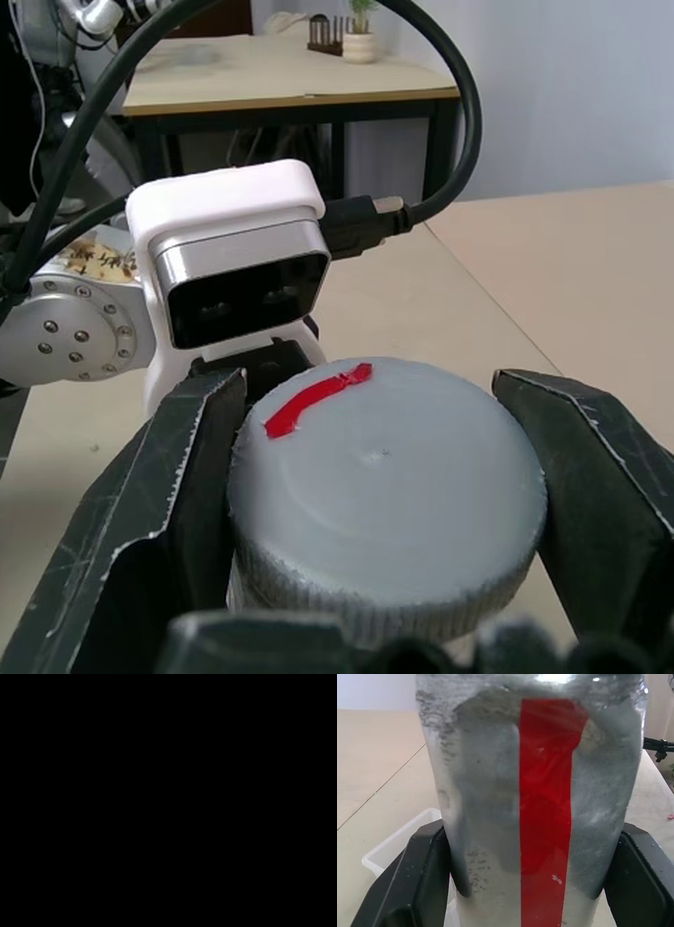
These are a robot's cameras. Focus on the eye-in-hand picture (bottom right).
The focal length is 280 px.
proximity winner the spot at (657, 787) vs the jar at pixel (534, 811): The jar at pixel (534, 811).
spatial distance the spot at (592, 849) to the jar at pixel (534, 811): 2.0 cm.
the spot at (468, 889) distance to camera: 8.1 cm.
